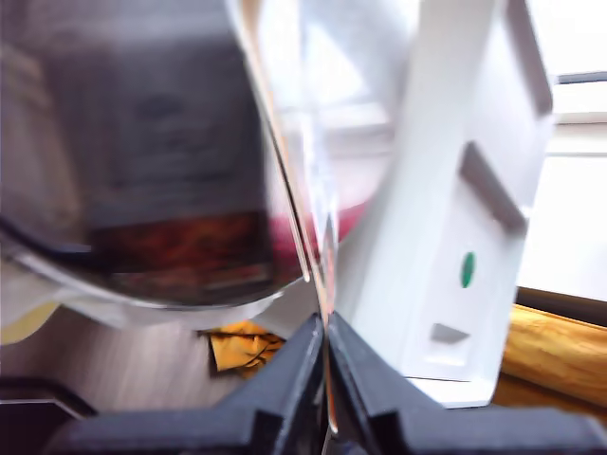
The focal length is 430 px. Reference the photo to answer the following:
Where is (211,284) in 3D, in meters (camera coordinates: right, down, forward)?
(-0.044, 0.021, 0.184)

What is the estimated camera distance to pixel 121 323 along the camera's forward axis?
0.642 feet

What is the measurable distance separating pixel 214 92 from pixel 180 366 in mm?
928

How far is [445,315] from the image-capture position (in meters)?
0.380

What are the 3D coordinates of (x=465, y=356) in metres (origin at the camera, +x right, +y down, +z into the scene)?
(0.153, 0.123, 0.438)

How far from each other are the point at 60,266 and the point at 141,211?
0.104ft

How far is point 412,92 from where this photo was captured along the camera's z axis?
350mm

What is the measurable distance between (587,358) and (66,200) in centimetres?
68.6

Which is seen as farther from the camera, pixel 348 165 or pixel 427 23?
pixel 427 23

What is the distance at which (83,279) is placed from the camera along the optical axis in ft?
0.475

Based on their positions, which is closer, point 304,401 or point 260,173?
point 304,401

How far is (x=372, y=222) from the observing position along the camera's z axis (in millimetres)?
329

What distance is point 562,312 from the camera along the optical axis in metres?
0.732

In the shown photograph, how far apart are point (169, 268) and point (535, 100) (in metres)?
0.487

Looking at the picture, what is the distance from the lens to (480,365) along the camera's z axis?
1.522ft

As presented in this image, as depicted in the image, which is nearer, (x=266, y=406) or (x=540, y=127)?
(x=266, y=406)

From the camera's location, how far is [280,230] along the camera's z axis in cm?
20.7
